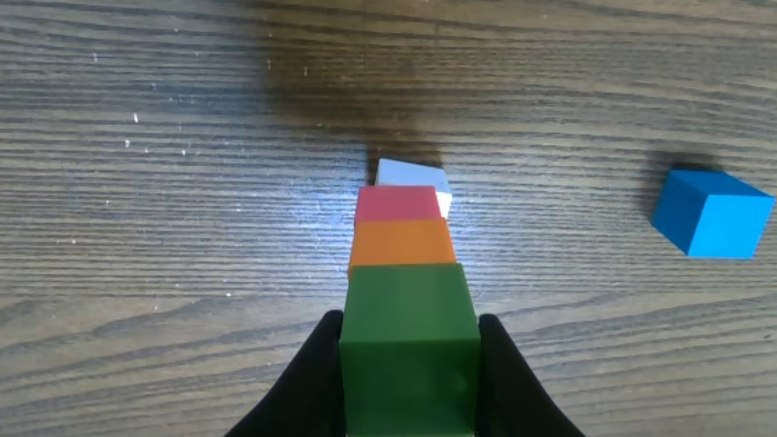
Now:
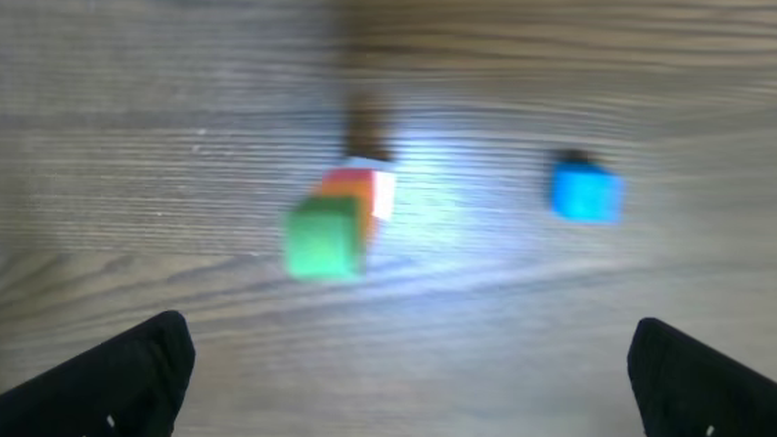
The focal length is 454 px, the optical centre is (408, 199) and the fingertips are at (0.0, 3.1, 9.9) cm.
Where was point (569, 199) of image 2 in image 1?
[699, 228]
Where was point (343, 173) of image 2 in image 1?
[390, 197]
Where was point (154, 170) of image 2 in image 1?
[57, 177]
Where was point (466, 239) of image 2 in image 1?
[538, 271]
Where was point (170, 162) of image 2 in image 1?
[85, 164]
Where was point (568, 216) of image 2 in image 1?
[687, 246]
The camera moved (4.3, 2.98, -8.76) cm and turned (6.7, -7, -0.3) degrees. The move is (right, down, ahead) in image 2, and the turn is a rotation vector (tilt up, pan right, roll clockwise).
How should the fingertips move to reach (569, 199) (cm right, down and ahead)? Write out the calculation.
Same point in image 1: (699, 228)
Lens distortion: small
Corrected for the turn = (699, 228) rotated by (-6.7, 7, 0.3) degrees = (790, 289)
Disparity in x = 790 − 569 = 221 px
Pixels from centre = 790 − 408 = 382 px
Depth = (focal length × move right − pixels from centre × move ahead) ÷ disparity = (454 × 4.3 − 382 × (-8.76)) ÷ 221 = (1952.2 − (-3346.32)) ÷ 221 = 5298.52 ÷ 221 = 24.0 cm
Right of the camera = (x − centre x) × depth ÷ focal length = (569 − 408) × 24.0 ÷ 454 = 8.5 cm
Down from the camera = (y − centre y) × depth ÷ focal length = (199 − 199) × 24.0 ÷ 454 = 0.0 cm
Offset = (right, down, depth) − fingertips = (8.5, 0.0, 24.0) − (0.0, 3.1, 9.9) = (8.5, -3.1, 14.1) cm
Between the fingers? no
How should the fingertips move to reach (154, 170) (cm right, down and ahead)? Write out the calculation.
Same point in image 1: (57, 177)
Lens distortion: small
Corrected for the turn = (57, 177) rotated by (-6.7, 7, 0.3) degrees = (138, 228)
Disparity in y = 228 − 170 = 58 px
Pixels from centre = 228 − 199 = 29 px
Depth = (focal length × move down − pixels from centre × move ahead) ÷ disparity = (454 × 2.98 − 29 × (-8.76)) ÷ 58 = (1352.92 − (-254.04)) ÷ 58 = 1606.96 ÷ 58 = 27.7 cm
Right of the camera ≈ -15.7 cm
Down from the camera ≈ -1.8 cm
Offset = (right, down, depth) − fingertips = (-15.7, -1.8, 27.7) − (0.0, 3.1, 9.9) = (-15.7, -4.9, 17.8) cm
Between the fingers? no
